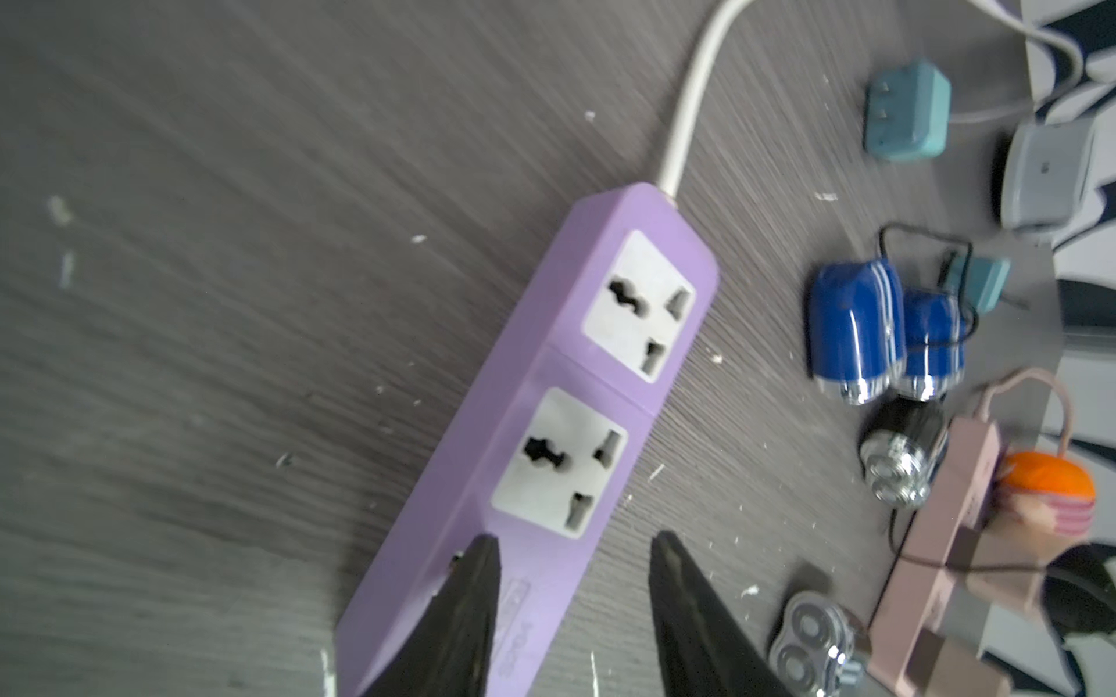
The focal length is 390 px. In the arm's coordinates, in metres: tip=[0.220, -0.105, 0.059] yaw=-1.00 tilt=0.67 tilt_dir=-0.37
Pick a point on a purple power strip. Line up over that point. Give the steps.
Purple power strip: pixel (544, 387)
Spot straight below the gripper: (543, 530)
Error right in the picture: about 0.000 m
Error up in the picture: about 0.037 m
Picture right, in the arm's axes = (cos(yaw), sin(yaw)) = (cos(-1.00), sin(-1.00)) = (0.540, -0.841)
Picture up, in the arm's axes = (-sin(yaw), cos(yaw)) = (0.841, 0.540)
Move = error right * picture right + error up * picture up = 0.000 * (0.540, -0.841) + 0.037 * (0.841, 0.540) = (0.031, 0.020) m
Target = tip + move = (0.220, -0.105) + (0.031, 0.020) = (0.251, -0.085) m
Distance to move = sqrt(0.031^2 + 0.020^2) = 0.037 m
Already lined up (within 0.02 m)? 0.037 >= 0.02, so no
